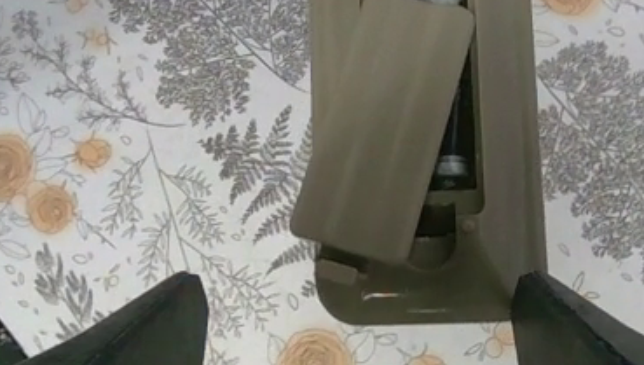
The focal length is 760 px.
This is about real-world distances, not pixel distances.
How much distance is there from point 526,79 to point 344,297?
60 mm

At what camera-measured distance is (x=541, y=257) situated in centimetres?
15.6

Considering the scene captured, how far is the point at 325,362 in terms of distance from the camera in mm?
386

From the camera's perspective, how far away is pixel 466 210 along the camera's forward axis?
151mm

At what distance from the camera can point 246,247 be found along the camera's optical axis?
40.5cm

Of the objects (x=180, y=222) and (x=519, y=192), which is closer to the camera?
(x=519, y=192)

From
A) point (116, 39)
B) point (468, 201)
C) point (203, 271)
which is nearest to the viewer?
point (468, 201)

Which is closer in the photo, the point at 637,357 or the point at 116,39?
the point at 637,357

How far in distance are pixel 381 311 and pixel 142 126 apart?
0.993ft

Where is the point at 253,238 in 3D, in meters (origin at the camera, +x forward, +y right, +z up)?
(0.405, -0.036, -0.030)

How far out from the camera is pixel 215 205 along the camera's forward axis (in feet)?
1.355

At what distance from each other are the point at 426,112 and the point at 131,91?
31.4 centimetres

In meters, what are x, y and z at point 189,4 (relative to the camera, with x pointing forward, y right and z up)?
(0.439, -0.075, 0.102)

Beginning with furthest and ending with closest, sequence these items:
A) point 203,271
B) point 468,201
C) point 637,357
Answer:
point 203,271 → point 468,201 → point 637,357

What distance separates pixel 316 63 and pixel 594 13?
27.8 cm

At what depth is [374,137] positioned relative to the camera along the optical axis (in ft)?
0.499

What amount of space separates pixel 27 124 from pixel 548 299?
388 millimetres

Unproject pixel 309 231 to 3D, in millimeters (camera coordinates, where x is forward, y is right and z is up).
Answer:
(151, -2, -10)

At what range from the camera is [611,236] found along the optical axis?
1.211ft

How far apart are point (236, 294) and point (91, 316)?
0.269ft

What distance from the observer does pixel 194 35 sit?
435 mm

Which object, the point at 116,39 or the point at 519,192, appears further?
the point at 116,39

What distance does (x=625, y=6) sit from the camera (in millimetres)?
389
